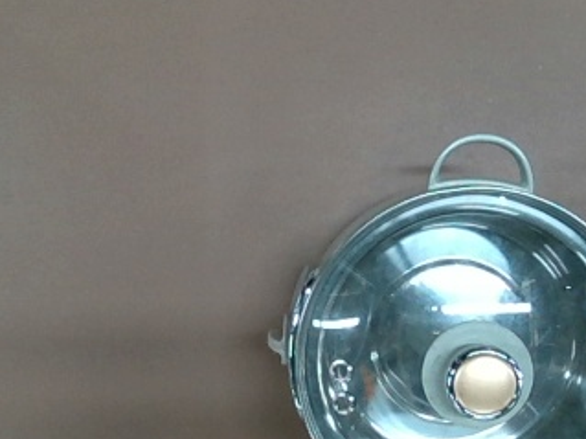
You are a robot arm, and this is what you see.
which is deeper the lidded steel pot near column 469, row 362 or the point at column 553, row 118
point at column 553, row 118
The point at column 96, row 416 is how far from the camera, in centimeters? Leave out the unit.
62.2
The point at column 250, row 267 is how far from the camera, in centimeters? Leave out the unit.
61.1
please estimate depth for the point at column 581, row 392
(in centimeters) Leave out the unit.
50.4
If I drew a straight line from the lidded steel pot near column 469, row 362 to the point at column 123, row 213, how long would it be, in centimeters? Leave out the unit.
33.6
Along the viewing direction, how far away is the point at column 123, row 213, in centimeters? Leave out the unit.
62.2
